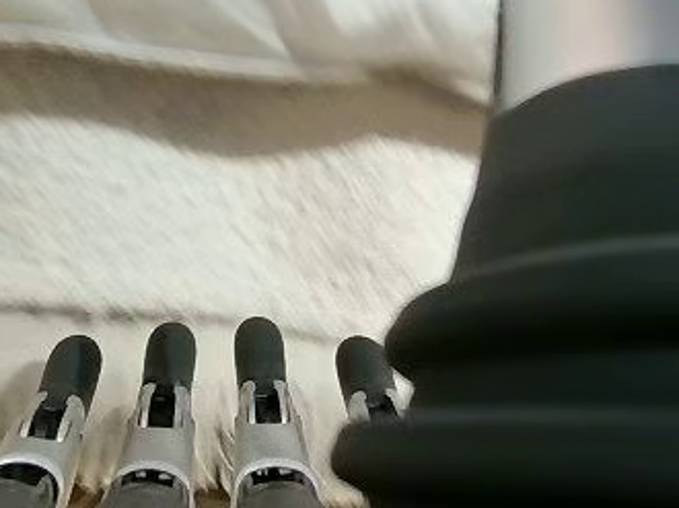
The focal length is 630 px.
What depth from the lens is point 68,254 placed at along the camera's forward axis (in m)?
0.21

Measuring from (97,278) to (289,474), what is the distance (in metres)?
0.13

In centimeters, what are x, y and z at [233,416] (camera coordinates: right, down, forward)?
(-4.0, 6.1, 24.3)

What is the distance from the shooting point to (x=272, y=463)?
0.12 m

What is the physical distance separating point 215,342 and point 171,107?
0.09 meters

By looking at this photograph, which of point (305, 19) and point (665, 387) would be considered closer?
point (665, 387)

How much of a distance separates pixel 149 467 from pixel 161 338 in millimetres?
39

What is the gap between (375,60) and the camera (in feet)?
0.70

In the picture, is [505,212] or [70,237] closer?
[505,212]

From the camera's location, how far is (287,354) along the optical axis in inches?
9.91

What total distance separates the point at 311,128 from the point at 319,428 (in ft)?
0.38

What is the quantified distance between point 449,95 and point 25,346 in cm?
18.5

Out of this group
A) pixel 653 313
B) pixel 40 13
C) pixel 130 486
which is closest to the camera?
pixel 653 313

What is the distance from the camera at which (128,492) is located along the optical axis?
10.0 cm

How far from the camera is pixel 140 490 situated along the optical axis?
0.10m

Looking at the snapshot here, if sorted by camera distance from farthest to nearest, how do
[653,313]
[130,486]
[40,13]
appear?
[40,13], [130,486], [653,313]

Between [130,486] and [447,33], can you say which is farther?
[447,33]

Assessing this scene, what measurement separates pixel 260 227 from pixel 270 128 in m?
0.04

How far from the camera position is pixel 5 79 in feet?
0.63

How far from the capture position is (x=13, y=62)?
191 mm

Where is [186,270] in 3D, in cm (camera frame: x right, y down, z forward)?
(-5.6, 0.6, 22.9)

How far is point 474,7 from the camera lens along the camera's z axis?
213 mm

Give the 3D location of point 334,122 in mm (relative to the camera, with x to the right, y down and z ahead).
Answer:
(-2, -52, 249)
